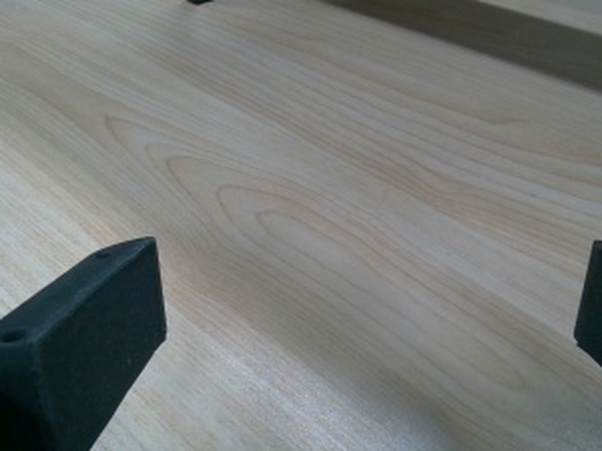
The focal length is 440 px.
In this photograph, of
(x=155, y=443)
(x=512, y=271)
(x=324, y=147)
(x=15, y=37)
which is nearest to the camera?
(x=155, y=443)

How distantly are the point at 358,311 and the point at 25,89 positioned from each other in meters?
0.288

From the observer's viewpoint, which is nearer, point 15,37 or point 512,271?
point 512,271

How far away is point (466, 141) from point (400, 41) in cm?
14.9

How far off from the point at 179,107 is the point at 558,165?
249 millimetres

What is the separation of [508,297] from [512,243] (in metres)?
0.035

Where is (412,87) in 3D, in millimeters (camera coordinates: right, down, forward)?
(84, -104, 321)

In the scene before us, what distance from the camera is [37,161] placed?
10.39 inches

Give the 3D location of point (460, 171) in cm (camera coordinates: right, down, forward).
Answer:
(9.6, -3.2, 25.4)

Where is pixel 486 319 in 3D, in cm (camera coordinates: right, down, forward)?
(8.1, 4.1, 18.5)

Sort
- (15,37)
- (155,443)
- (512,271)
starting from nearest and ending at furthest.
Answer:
(155,443)
(512,271)
(15,37)

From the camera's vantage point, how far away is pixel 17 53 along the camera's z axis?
0.357 metres

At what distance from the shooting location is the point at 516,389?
0.164 meters

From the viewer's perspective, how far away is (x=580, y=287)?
19.6 centimetres

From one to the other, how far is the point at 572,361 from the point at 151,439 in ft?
0.542

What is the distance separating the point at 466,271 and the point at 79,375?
0.176m

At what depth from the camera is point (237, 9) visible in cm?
42.2

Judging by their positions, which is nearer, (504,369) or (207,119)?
(504,369)

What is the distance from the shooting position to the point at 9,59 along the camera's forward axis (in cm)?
35.0

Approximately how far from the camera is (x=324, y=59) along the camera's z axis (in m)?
0.352

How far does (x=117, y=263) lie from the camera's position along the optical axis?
0.267 feet

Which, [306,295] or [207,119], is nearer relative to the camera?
[306,295]

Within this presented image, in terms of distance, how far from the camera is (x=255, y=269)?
0.677 feet
